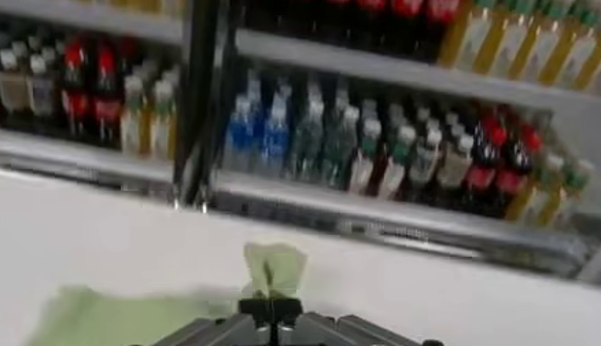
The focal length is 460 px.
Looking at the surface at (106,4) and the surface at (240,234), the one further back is the surface at (106,4).
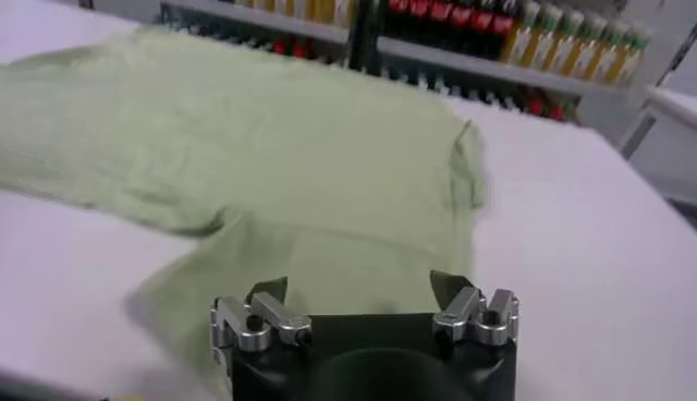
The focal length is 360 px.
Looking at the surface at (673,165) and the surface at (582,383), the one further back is the surface at (673,165).
